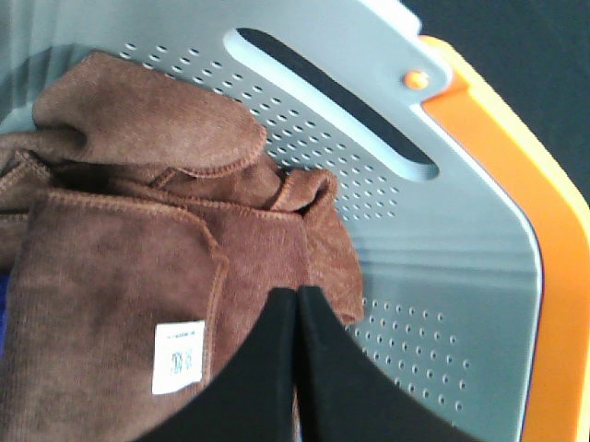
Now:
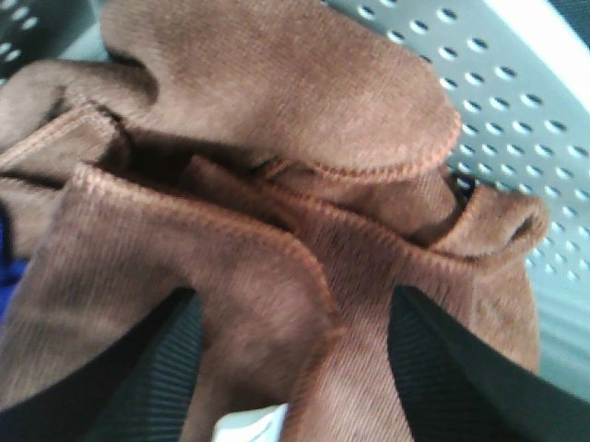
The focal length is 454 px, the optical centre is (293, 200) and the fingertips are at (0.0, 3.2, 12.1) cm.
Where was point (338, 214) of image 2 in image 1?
[212, 204]
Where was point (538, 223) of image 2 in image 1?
[331, 185]
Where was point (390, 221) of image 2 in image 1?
[246, 203]
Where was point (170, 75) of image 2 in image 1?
[91, 128]
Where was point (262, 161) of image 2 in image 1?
[154, 177]
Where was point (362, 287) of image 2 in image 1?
[238, 247]
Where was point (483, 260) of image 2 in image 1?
[304, 211]
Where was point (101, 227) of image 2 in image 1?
[61, 220]
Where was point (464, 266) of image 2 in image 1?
[292, 215]
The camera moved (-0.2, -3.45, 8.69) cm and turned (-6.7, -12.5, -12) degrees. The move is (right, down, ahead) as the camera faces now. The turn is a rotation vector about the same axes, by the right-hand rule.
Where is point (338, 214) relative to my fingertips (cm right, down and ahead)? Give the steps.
Same point in image 1: (212, 204)
Lens distortion: small
Corrected for the turn = (212, 204) rotated by (6.7, 12.5, 12) degrees = (318, 145)
Parallax in y = 145 - 214 = -69 px
Pixels from centre = 145 - 200 = -55 px
Depth = (focal length × move down - pixels from centre × move ahead) / parallax = (454 × (-3.45) - (-55) × 8.69) / (-69) = (-1566.3 - (-477.95)) / (-69) = -1088.35 / (-69) = 15.8 cm
Right of the camera = (x - centre x) × depth / focal length = (338 - 293) × 15.8 / 454 = 1.6 cm
Down from the camera = (y - centre y) × depth / focal length = (214 - 200) × 15.8 / 454 = 0.5 cm
Offset = (right, down, depth) - fingertips = (1.6, 0.5, 15.8) - (0.0, 3.2, 12.1) = (1.6, -2.7, 3.7) cm
If I closed now, would that point be between the fingertips? no
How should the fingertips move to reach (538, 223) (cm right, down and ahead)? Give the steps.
Same point in image 1: (331, 185)
Lens distortion: small
Corrected for the turn = (331, 185) rotated by (6.7, 12.5, 12) degrees = (443, 149)
Parallax in x = 443 - 538 = -95 px
Pixels from centre = 443 - 293 = 150 px
Depth = (focal length × move right - pixels from centre × move ahead) / parallax = (454 × (-0.2) - 150 × 8.69) / (-95) = (-90.8 - 1303.5) / (-95) = -1394.3 / (-95) = 14.7 cm
Right of the camera = (x - centre x) × depth / focal length = (538 - 293) × 14.7 / 454 = 7.9 cm
Down from the camera = (y - centre y) × depth / focal length = (223 - 200) × 14.7 / 454 = 0.7 cm
Offset = (right, down, depth) - fingertips = (7.9, 0.7, 14.7) - (0.0, 3.2, 12.1) = (7.9, -2.5, 2.6) cm
If I closed now, would that point be between the fingertips? no
